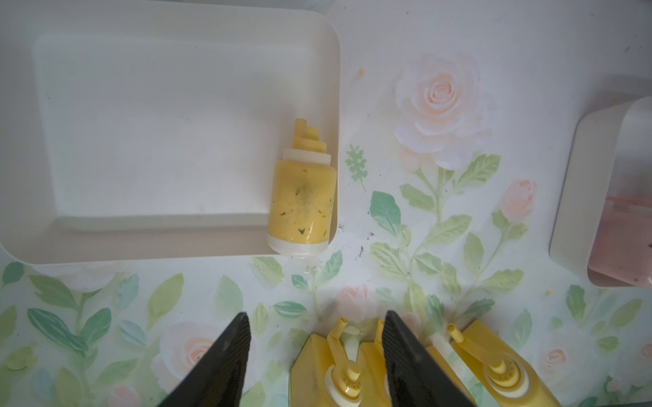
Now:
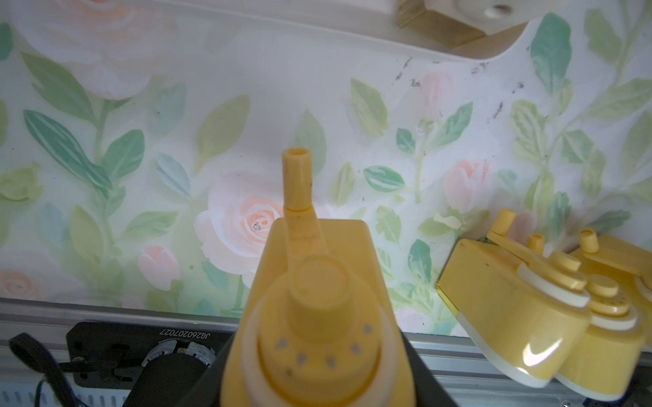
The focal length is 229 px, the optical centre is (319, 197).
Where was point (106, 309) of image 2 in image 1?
out of view
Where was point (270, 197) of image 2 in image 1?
[206, 337]
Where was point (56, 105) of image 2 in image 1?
[50, 302]
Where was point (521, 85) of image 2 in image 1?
[371, 234]
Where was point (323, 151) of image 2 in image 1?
[240, 299]
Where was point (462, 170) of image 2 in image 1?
[348, 293]
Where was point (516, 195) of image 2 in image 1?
[396, 303]
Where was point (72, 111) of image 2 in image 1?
[61, 304]
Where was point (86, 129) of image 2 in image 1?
[70, 313]
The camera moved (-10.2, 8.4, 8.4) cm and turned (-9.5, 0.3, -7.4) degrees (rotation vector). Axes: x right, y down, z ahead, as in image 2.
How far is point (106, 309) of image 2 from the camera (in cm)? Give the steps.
In image 1: out of view, so can't triangulate
Depth ≈ 21.0 cm
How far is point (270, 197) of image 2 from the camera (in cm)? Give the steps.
In image 1: (206, 337)
Lens distortion: small, but non-square pixels can throw off triangulation
Depth ≈ 19.0 cm
